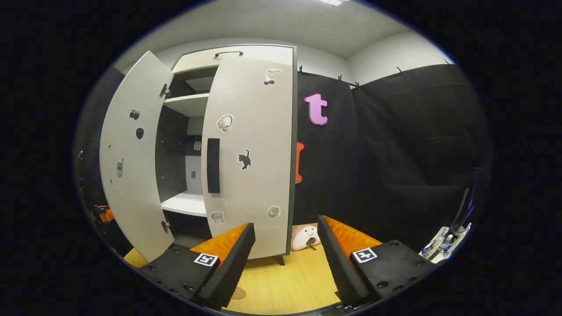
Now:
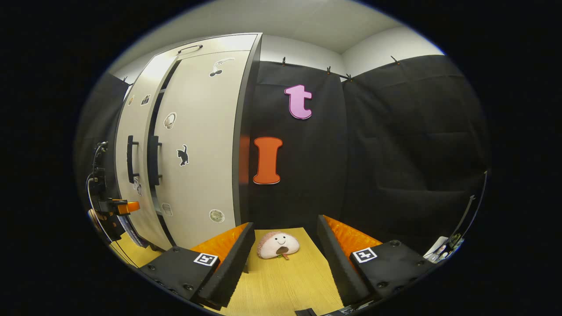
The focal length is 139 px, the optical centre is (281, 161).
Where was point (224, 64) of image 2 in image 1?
[273, 75]
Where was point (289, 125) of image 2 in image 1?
[309, 131]
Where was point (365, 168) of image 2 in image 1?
[373, 168]
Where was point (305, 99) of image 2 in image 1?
[322, 107]
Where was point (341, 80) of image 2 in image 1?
[351, 88]
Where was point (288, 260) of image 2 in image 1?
[315, 250]
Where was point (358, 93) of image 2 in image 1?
[367, 100]
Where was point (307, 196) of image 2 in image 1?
[324, 193]
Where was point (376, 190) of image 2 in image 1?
[383, 186]
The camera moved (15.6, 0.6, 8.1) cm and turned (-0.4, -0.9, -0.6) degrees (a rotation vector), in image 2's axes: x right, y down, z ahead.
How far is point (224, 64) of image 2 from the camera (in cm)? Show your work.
In image 1: (273, 75)
Lens distortion: too large to triangulate
Depth ~ 30.0 cm
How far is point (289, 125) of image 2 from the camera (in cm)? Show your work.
In image 1: (309, 131)
Lens distortion: too large to triangulate
Depth ~ 82.1 cm
